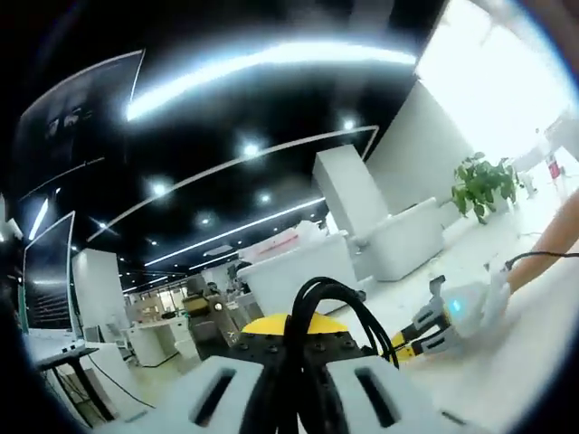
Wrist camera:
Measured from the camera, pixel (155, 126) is 1.691 meters away.
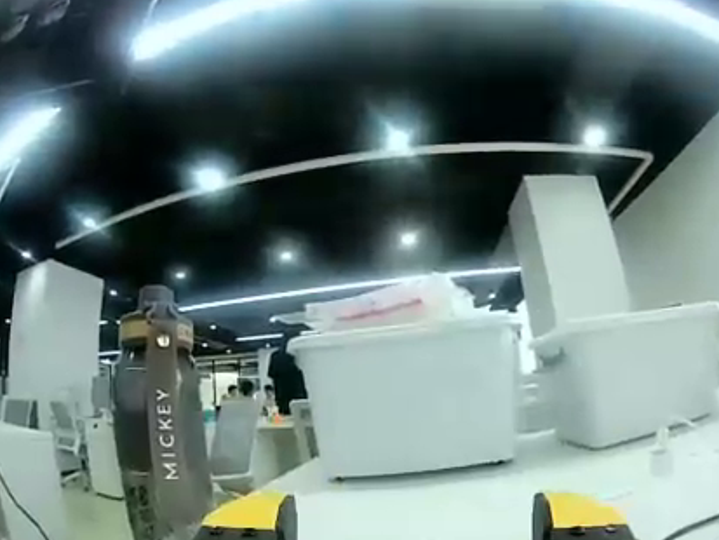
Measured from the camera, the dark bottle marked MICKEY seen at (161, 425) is 0.178 meters away.
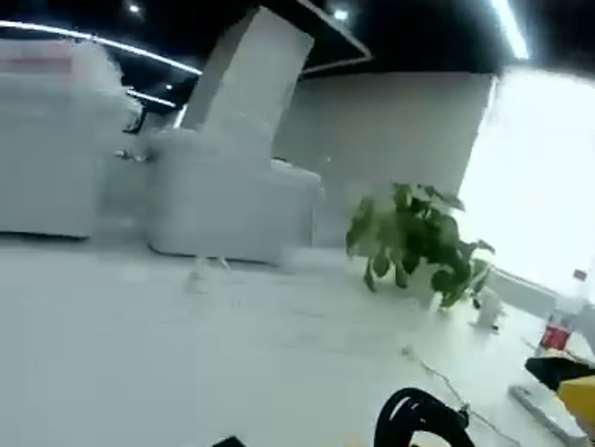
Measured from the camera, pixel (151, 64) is 4.550 meters away.
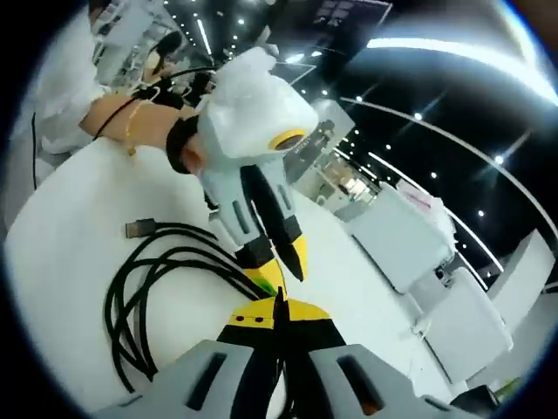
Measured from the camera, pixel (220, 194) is 0.130 meters away.
